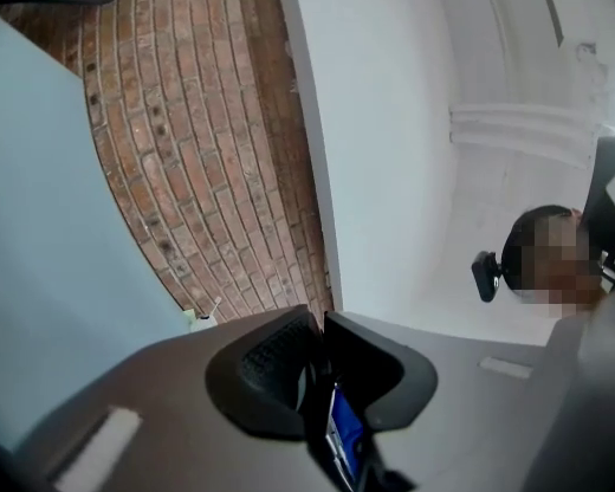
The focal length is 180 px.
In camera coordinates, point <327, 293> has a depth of 109 cm.
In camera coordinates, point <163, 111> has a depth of 35 cm.
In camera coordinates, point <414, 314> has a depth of 186 cm.
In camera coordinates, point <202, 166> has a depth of 48 cm.
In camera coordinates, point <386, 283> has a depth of 116 cm.
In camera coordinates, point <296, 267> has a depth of 87 cm.
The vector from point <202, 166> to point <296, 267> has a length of 59 cm.
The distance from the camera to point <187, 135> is 42 cm.
